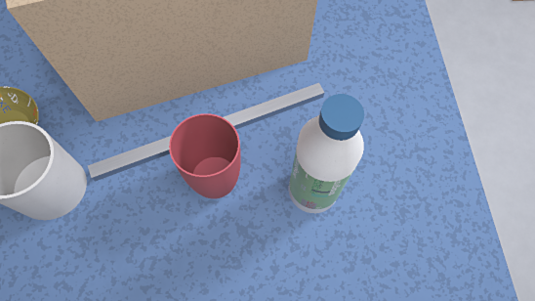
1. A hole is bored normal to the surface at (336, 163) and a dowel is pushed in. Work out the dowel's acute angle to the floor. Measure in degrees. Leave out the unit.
23
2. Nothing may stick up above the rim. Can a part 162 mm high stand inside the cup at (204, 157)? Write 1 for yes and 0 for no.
0
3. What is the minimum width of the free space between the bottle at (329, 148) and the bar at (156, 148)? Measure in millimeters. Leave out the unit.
71
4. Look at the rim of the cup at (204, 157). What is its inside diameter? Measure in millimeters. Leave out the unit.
58
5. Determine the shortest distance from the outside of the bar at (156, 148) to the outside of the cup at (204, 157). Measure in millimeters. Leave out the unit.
18
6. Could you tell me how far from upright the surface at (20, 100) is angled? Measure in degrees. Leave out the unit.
42
